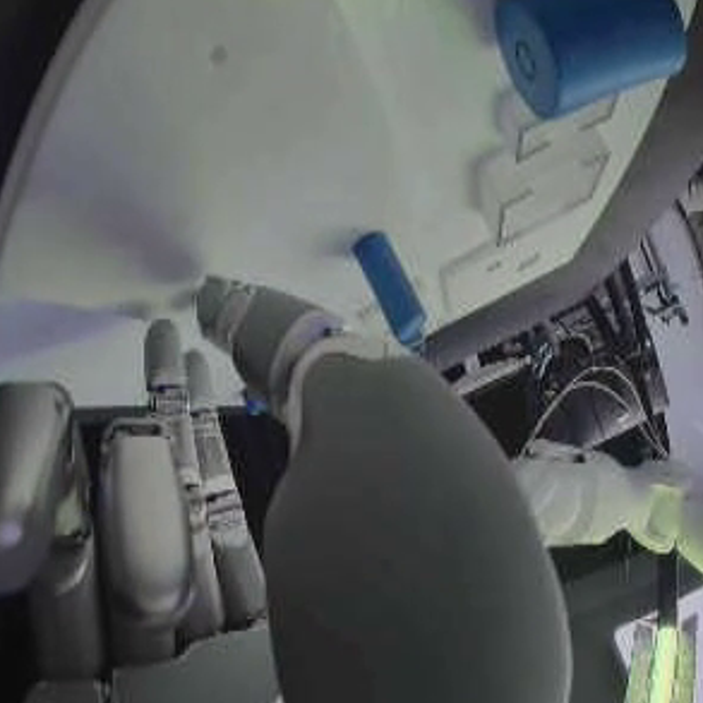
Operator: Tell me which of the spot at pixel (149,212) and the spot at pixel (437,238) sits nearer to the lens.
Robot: spot at pixel (149,212)
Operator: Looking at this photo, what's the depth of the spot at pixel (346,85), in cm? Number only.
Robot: 9.2
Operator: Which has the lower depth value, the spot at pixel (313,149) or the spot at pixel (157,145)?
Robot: spot at pixel (157,145)
